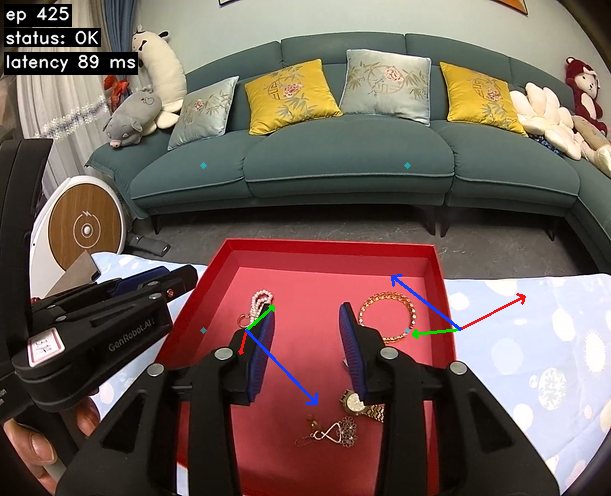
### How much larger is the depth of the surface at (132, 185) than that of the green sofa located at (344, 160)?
251 mm.

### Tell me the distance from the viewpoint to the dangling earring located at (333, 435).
141 mm.

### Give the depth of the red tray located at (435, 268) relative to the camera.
203 mm.

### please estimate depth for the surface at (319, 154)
691 mm.

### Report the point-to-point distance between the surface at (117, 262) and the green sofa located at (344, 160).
653 mm.

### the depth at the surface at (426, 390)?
63 mm.

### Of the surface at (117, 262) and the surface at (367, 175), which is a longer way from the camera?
The surface at (367, 175).

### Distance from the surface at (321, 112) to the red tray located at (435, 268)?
929 mm.

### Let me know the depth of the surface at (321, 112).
903 mm.

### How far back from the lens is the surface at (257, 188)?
786 mm.

